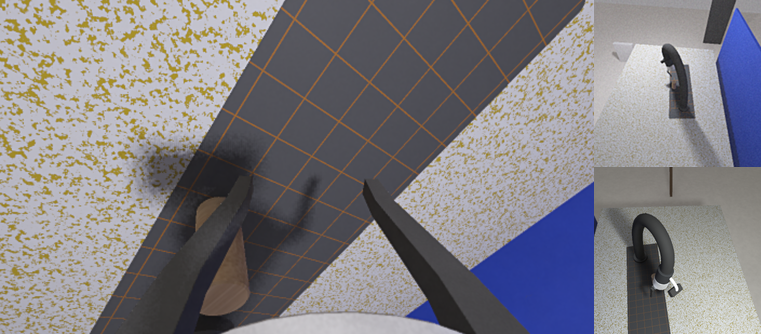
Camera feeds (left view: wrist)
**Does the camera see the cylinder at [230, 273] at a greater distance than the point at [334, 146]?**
No

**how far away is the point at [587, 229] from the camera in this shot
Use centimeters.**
Roughly 43cm

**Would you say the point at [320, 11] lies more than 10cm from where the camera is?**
Yes

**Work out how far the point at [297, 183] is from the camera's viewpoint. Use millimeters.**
Roughly 236mm

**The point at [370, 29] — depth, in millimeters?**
Roughly 178mm

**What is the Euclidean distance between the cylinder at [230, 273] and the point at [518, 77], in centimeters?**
Roughly 29cm

